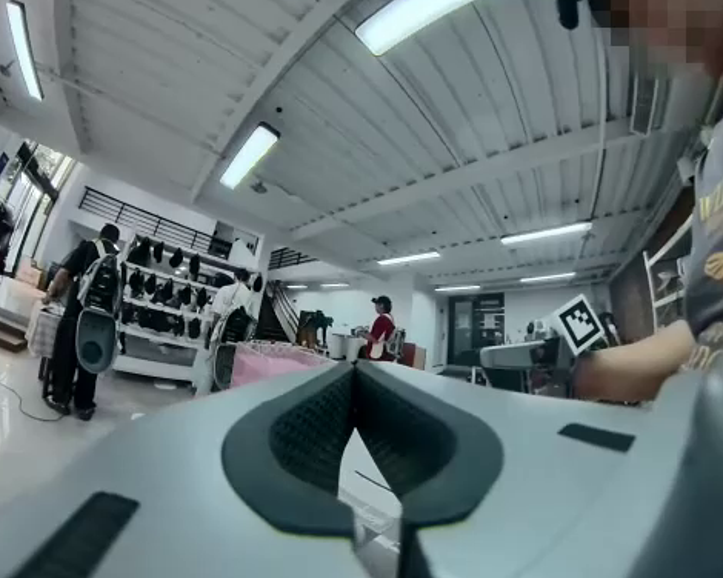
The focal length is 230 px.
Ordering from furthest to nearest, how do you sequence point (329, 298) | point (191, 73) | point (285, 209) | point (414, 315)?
point (329, 298), point (414, 315), point (285, 209), point (191, 73)

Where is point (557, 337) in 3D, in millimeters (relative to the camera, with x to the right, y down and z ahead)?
(262, 73, 263)

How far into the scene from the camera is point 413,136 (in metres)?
1.838

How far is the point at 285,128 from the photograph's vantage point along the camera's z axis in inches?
72.30

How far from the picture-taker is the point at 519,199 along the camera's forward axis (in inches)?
100.59

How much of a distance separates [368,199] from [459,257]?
8.101 feet

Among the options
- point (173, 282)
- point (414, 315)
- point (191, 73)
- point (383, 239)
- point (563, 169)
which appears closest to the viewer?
point (191, 73)

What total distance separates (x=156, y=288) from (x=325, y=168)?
260.8 cm

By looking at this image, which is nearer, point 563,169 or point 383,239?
point 563,169

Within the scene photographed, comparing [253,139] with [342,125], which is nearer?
[253,139]

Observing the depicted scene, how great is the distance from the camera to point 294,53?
967 millimetres

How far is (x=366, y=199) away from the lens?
117.89 inches

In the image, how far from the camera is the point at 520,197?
8.258 feet

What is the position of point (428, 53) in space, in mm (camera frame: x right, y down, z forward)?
(469, -1552, 1055)

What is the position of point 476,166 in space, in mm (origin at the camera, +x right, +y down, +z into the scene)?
(1192, -1223, 2046)

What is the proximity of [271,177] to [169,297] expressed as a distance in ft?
6.717

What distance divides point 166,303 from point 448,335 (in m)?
6.029

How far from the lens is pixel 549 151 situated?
156.9cm

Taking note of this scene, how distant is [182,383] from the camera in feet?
8.865

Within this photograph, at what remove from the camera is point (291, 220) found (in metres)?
3.854

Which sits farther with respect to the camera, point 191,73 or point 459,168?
point 459,168

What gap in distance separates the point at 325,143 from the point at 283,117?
0.487m

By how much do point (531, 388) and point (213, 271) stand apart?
3729 millimetres
